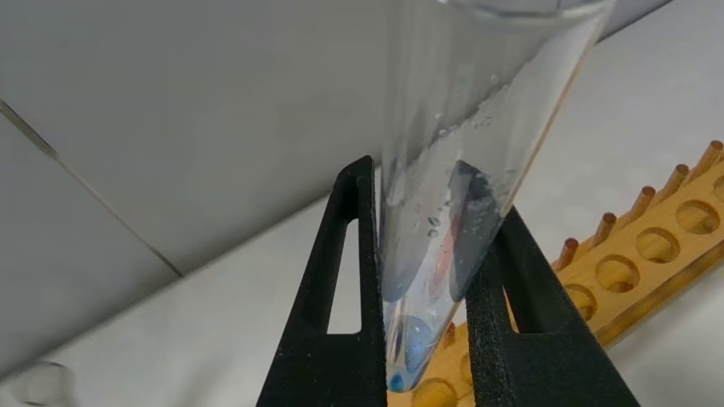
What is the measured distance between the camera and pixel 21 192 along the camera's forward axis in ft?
0.997

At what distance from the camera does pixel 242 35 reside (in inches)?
11.93

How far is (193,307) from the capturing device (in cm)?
40.3

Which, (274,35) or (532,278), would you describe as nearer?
(532,278)

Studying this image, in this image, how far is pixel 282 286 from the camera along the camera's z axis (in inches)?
15.73

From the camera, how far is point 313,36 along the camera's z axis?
328 millimetres

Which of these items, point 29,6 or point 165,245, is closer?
point 29,6

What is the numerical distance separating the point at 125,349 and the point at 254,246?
0.122 meters

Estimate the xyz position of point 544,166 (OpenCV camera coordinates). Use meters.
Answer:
(0.149, -0.030, 0.417)

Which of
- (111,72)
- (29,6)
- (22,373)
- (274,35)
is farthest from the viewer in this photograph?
(22,373)

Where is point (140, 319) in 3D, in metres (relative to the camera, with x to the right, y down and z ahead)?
(-0.172, 0.090, 0.405)

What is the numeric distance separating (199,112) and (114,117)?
0.164 feet

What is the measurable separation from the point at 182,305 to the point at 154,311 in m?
0.022

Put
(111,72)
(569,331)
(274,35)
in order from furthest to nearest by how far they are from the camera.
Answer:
(274,35)
(111,72)
(569,331)

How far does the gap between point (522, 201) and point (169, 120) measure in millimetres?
265

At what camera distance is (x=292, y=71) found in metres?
0.339

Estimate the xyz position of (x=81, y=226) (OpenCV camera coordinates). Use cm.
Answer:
(-18.5, 1.5, 34.3)

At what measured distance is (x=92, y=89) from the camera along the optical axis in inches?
11.10

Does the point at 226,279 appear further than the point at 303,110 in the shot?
Yes

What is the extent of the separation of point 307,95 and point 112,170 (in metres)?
0.136

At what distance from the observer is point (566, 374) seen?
0.240 ft

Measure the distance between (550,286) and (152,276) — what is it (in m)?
0.382

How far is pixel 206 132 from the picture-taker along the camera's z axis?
34.0cm
